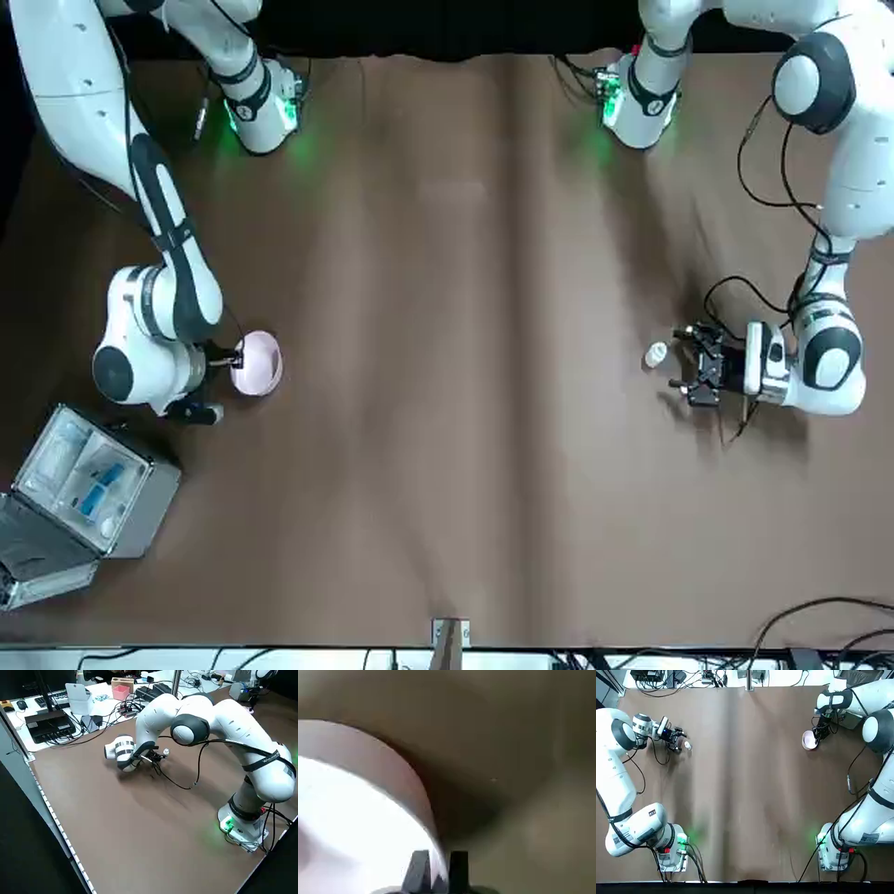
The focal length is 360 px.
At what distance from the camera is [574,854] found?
0.20 meters

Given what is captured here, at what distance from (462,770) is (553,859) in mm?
76

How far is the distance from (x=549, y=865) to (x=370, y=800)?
0.10 metres

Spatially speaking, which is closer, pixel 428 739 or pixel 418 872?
pixel 418 872

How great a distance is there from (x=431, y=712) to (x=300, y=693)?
0.06m

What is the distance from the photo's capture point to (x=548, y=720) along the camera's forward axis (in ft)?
0.50

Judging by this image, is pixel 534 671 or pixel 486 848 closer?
pixel 534 671

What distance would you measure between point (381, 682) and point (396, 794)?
0.05 m

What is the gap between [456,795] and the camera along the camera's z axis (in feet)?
0.59

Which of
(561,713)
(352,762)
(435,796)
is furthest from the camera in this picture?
(435,796)

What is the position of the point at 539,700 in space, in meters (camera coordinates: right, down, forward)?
(0.039, -0.034, 0.148)

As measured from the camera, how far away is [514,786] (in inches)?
6.84

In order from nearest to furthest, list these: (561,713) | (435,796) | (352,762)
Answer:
(352,762)
(561,713)
(435,796)

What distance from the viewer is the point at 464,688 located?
147 millimetres

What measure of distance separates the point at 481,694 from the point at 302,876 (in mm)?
136

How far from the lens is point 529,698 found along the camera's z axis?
0.15m

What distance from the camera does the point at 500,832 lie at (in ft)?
0.62

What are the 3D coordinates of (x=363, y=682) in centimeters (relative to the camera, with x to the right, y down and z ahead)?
(-3.5, -4.2, 14.8)

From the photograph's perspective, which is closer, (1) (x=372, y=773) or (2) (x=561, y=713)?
(1) (x=372, y=773)

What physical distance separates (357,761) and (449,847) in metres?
0.09

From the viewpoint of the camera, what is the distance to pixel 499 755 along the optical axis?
164mm

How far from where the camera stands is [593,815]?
180mm

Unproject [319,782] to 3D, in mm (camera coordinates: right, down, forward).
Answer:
(-63, 0, 181)
